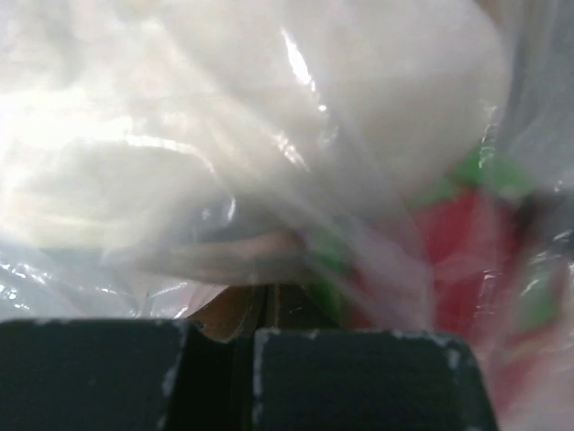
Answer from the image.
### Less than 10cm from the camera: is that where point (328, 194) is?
no

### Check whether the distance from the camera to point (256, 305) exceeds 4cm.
yes

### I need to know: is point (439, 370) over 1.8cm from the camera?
yes

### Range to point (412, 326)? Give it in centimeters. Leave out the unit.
16.4

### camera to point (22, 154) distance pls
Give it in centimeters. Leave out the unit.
19.1

